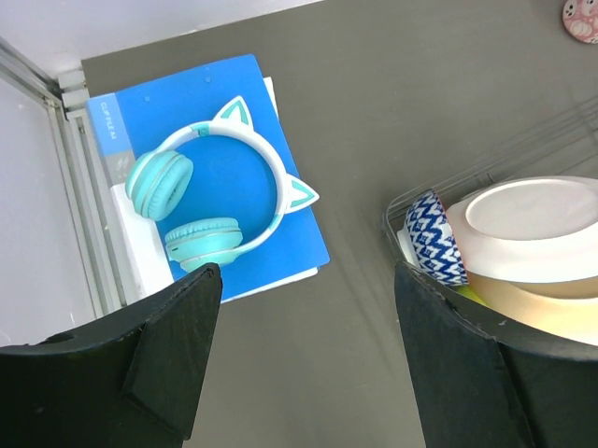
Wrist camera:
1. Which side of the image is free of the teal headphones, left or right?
right
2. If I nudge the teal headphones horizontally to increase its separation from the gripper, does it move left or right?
left
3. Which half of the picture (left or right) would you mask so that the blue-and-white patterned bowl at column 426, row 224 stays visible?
left
